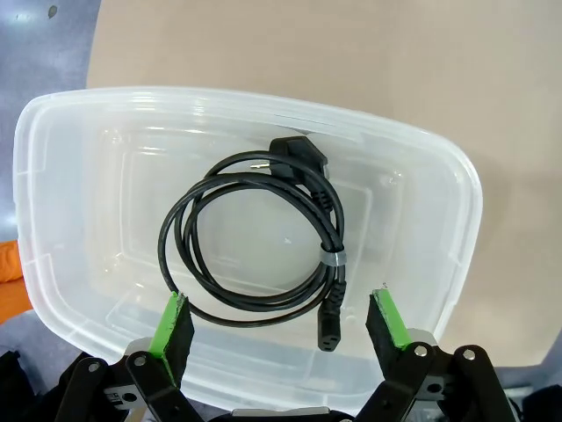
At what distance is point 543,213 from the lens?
242mm

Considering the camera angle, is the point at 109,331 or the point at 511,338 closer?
the point at 109,331

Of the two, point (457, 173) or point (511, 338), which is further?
point (511, 338)

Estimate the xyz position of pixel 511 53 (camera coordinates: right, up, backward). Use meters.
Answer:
(0.215, 0.152, -0.212)

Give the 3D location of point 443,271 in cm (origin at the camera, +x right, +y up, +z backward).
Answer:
(9.4, -3.2, -16.6)

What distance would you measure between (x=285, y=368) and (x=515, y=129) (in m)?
0.300

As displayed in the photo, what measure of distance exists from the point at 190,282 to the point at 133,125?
170 mm

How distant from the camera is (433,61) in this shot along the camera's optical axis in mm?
231

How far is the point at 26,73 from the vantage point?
4.076 ft

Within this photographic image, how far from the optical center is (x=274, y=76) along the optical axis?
258 millimetres

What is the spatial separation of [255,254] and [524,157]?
277 mm

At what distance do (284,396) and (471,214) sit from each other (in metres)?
0.180

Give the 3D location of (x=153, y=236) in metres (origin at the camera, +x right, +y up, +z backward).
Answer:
(-0.132, -0.021, -0.313)

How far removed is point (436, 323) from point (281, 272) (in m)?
0.162

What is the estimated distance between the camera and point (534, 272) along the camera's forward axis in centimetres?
25.7

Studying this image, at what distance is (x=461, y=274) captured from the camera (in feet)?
0.511

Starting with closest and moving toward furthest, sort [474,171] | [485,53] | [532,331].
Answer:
[474,171]
[485,53]
[532,331]

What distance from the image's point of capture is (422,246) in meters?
0.273

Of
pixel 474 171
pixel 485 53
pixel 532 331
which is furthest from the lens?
pixel 532 331

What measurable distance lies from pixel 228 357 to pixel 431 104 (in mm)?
278

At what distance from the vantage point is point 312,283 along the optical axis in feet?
0.887

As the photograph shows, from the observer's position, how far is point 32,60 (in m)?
1.219

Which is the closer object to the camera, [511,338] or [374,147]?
[374,147]
